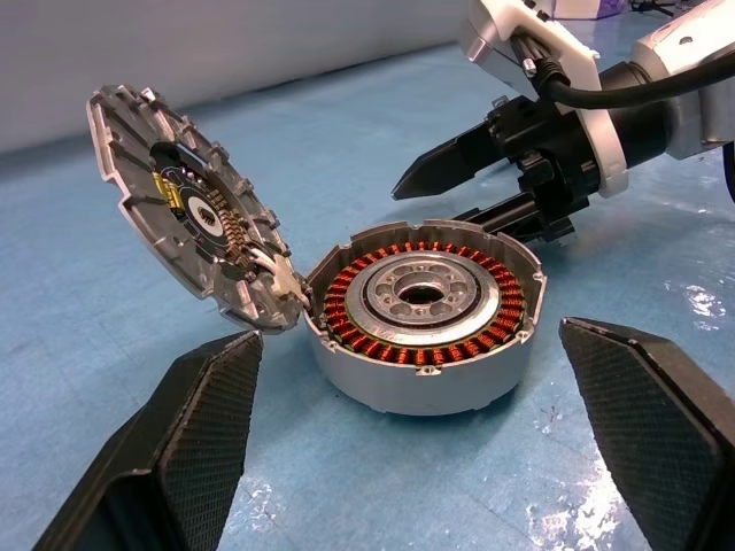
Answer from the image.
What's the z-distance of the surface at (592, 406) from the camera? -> 9.4 centimeters.
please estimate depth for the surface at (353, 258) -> 20.2 centimeters.
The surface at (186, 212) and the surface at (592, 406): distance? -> 12.0 centimeters.
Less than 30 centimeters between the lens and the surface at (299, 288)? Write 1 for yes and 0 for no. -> 1
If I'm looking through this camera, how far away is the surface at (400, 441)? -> 15.8 centimeters.
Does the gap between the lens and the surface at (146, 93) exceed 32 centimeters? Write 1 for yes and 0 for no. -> 0
